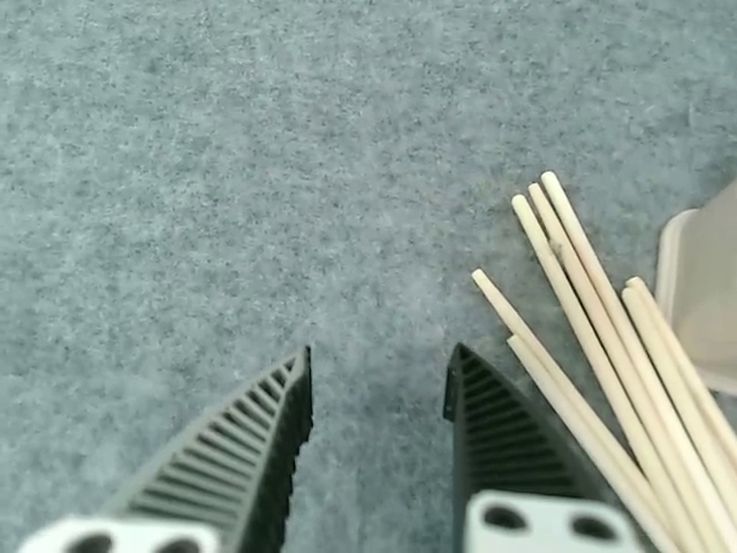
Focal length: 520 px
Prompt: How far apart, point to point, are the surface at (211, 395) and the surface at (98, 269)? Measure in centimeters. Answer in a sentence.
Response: The surface at (211, 395) and the surface at (98, 269) are 6.8 cm apart.

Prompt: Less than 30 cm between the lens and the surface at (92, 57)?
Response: Yes

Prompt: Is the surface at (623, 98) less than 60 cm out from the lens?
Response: Yes

